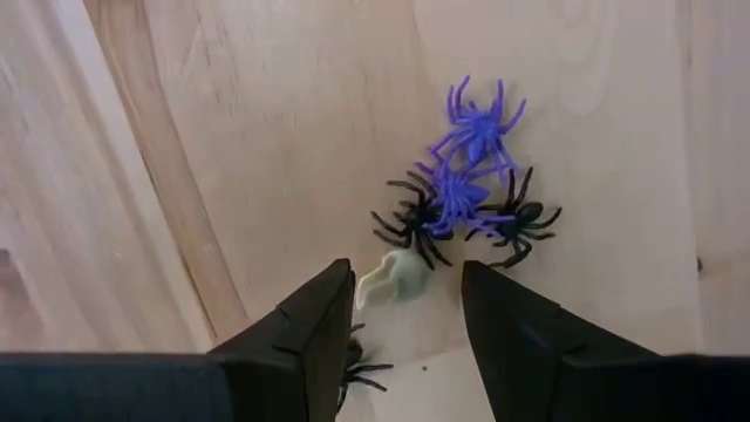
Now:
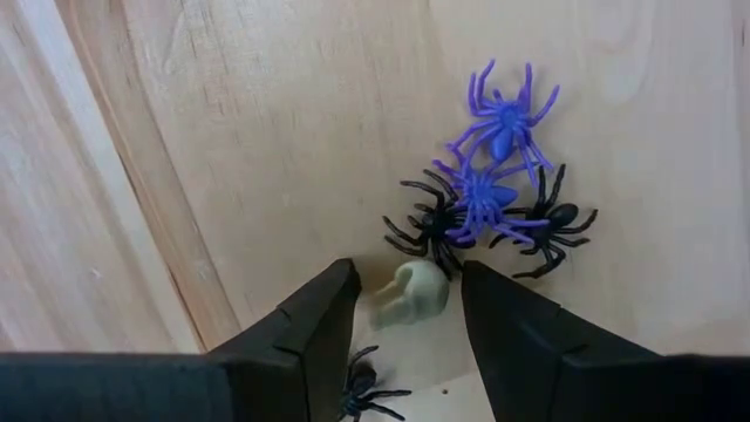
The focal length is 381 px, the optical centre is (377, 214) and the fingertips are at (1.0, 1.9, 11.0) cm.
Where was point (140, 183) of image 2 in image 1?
[157, 174]
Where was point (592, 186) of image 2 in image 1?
[556, 188]
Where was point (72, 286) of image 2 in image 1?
[94, 265]
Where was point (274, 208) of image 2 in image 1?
[276, 200]
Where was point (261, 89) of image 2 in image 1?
[267, 93]
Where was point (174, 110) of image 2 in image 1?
[189, 111]
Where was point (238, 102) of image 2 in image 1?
[246, 104]
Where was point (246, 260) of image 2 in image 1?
[250, 246]
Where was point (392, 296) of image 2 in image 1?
[377, 279]
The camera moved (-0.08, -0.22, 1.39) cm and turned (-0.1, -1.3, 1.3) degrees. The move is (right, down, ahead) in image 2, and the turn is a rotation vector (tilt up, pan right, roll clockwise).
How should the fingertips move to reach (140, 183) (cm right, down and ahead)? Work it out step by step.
Match in image 1: (157, 174)
Lens distortion: small
With the camera's turn undone = (157, 174) rotated by (0.1, 1.3, -1.3) degrees = (168, 179)
Parallax in x = 168 - 140 = 28 px
Pixels from centre = 168 - 377 = -209 px
Depth = (focal length * move right - pixels from centre * move ahead) / parallax = (381 * (-0.08) - (-209) * 1.39) / 28 = (-30.48 - (-290.51)) / 28 = 260.03 / 28 = 9.3 cm
Right of the camera = (x - centre x) * depth / focal length = (140 - 377) * 9.3 / 381 = -5.8 cm
Down from the camera = (y - centre y) * depth / focal length = (183 - 214) * 9.3 / 381 = -0.8 cm
Offset = (right, down, depth) - fingertips = (-5.8, -0.8, 9.3) - (1.0, 1.9, 11.0) = (-6.8, -2.7, -1.7) cm
Would closing now pinch that exact spot? no
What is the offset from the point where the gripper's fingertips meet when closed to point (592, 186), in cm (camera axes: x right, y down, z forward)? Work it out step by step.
Match in image 1: (556, 188)
Lens distortion: small
With the camera's turn undone = (556, 188) rotated by (0.1, 1.3, -1.3) degrees = (566, 183)
Parallax in x = 566 - 592 = -26 px
Pixels from centre = 566 - 377 = 189 px
Depth = (focal length * move right - pixels from centre * move ahead) / parallax = (381 * (-0.08) - 189 * 1.39) / (-26) = (-30.48 - 262.71) / (-26) = -293.19 / (-26) = 11.3 cm
Right of the camera = (x - centre x) * depth / focal length = (592 - 377) * 11.3 / 381 = 6.4 cm
Down from the camera = (y - centre y) * depth / focal length = (186 - 214) * 11.3 / 381 = -0.8 cm
Offset = (right, down, depth) - fingertips = (6.4, -0.8, 11.3) - (1.0, 1.9, 11.0) = (5.4, -2.7, 0.3) cm
Would closing now pinch that exact spot? no
